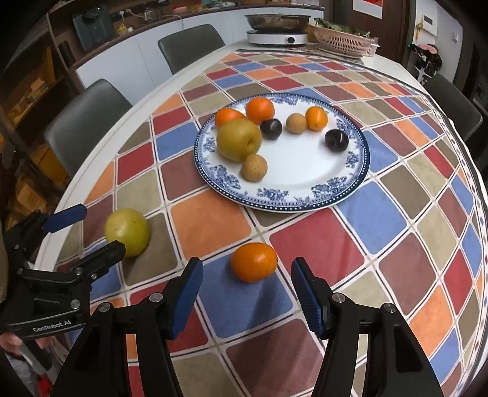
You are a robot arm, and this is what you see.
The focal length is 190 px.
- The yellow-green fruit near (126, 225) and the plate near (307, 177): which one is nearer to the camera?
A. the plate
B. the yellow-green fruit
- B
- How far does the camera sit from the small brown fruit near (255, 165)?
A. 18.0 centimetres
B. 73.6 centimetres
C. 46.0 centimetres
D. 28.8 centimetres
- A
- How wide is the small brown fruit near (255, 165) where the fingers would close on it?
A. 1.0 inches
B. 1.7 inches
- A
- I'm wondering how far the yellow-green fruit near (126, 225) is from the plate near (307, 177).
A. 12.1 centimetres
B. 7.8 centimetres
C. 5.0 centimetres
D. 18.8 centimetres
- D
